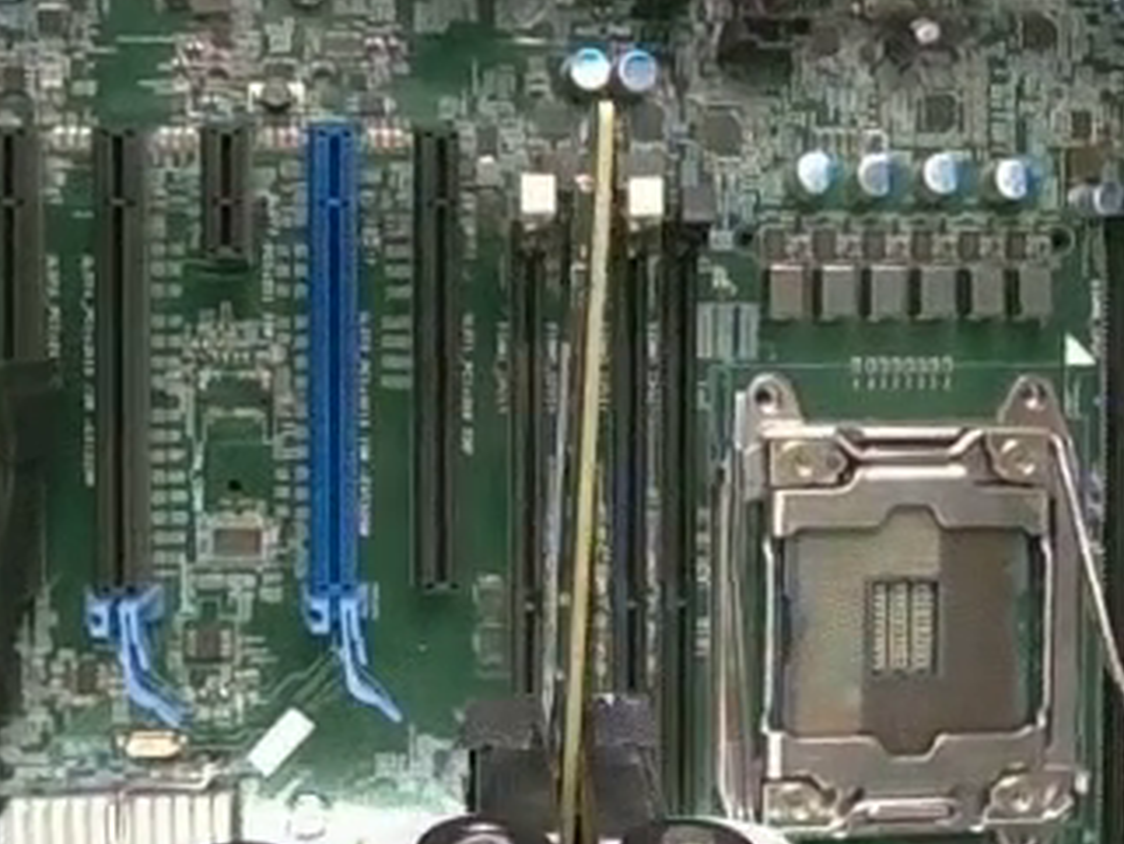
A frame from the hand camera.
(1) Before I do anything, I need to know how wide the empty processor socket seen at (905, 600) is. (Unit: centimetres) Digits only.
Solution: 7.7
